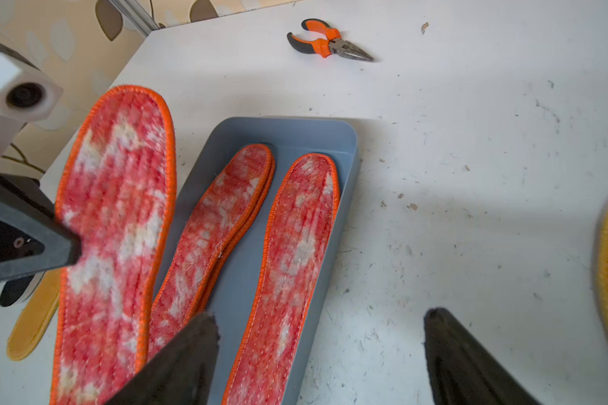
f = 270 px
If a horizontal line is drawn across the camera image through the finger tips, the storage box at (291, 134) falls above it.
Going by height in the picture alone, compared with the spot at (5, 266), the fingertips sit lower.
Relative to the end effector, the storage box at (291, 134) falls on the left.
